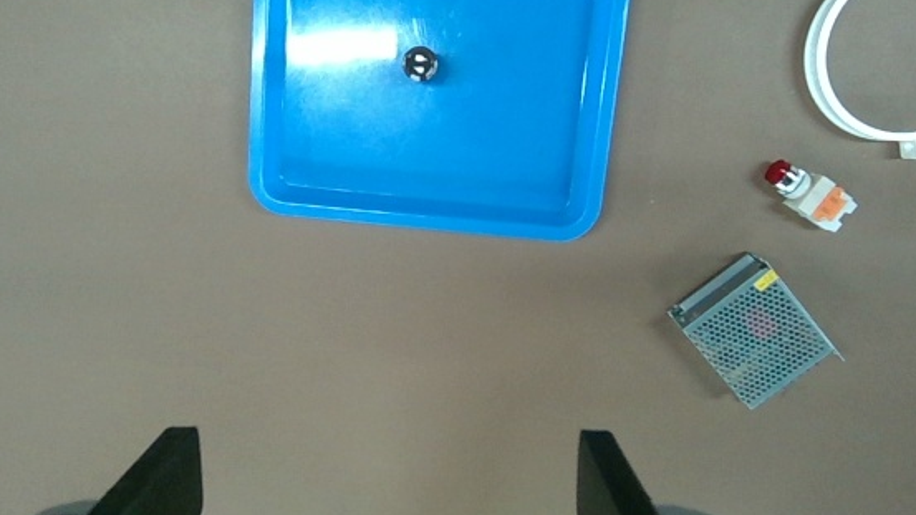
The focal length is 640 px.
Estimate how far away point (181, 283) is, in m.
0.660
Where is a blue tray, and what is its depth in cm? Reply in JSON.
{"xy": [343, 118], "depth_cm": 61.9}
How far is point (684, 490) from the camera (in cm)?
67.6
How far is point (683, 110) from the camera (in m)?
0.602
